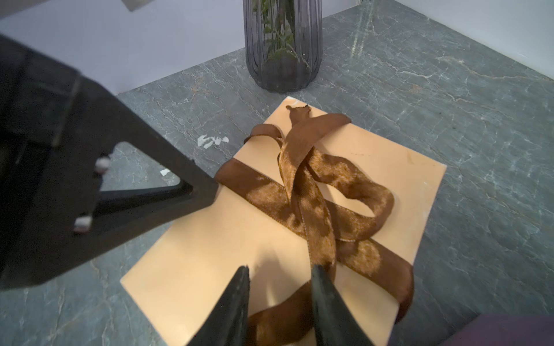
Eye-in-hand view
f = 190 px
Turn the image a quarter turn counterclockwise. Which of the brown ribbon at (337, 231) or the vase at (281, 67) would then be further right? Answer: The brown ribbon
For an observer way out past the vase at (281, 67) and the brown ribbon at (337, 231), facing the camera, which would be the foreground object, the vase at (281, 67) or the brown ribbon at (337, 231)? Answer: The vase
